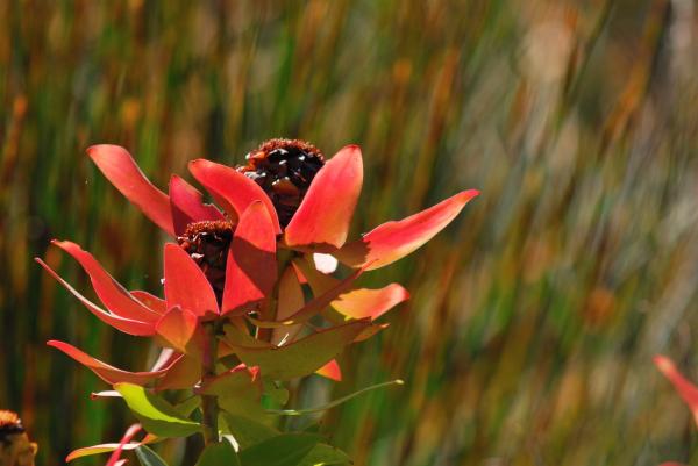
Q1. How wide is the plant stem at pixel x=205, y=377 where the fingers would close on it? Answer in a sentence.
A1. A gripper closing on the plant stem at pixel x=205, y=377 needs an opening of about 4 mm.

Q2. How wide is the dark flower cone at pixel x=284, y=172 where the fingers would close on it? Answer in a sentence.
A2. A gripper closing on the dark flower cone at pixel x=284, y=172 needs an opening of about 27 mm.

Q3. What's the span of the pointed red petal at pixel x=403, y=234 along its longest direction? Answer in a sentence.
A3. At full length, the pointed red petal at pixel x=403, y=234 measures close to 50 mm.

Q4. From the camera, how far is the green bract leaf at pixel x=301, y=352? Answer in a sentence.
A4. The range from the camera to the green bract leaf at pixel x=301, y=352 is 574 mm.

